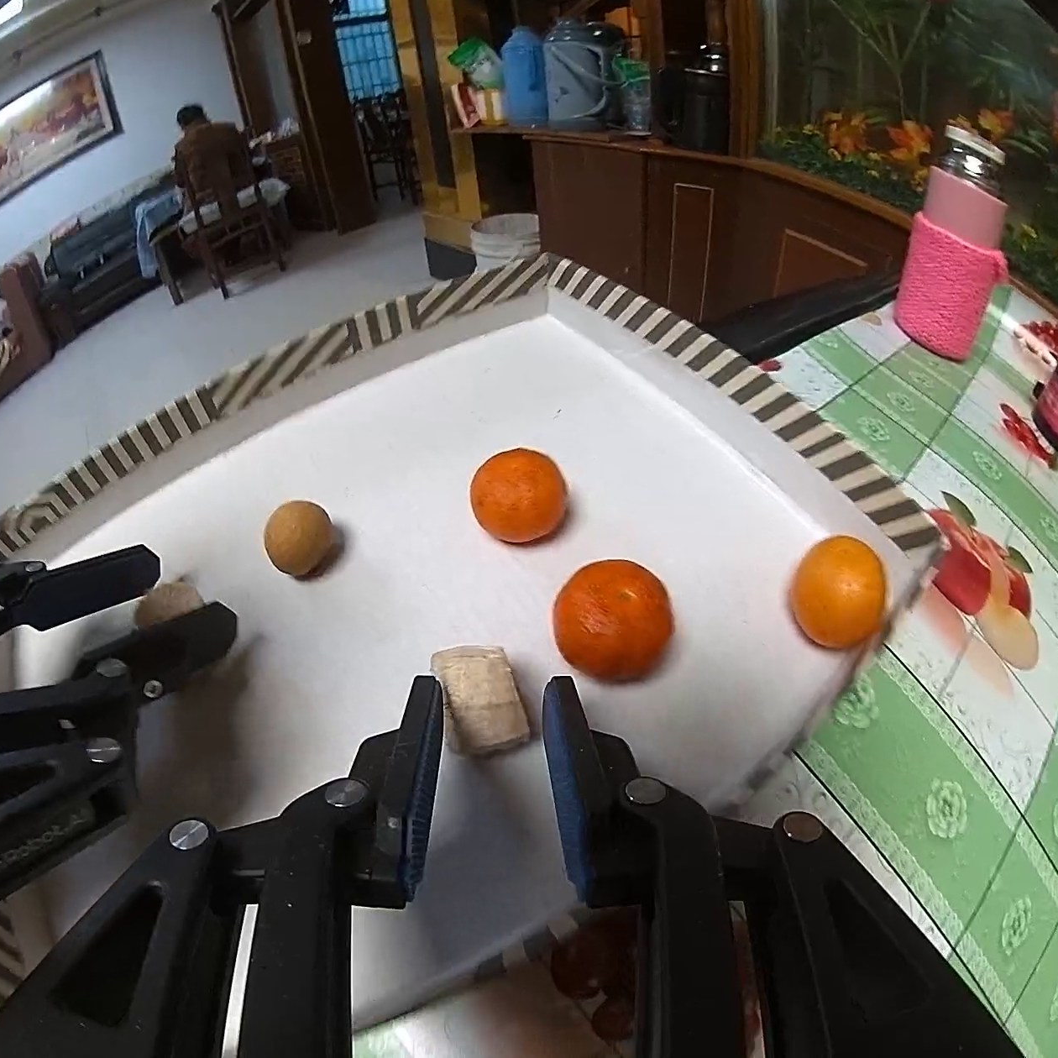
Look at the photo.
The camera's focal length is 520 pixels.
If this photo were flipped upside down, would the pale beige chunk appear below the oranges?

no

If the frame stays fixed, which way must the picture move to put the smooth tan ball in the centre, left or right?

right

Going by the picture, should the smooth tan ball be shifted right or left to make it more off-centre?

left

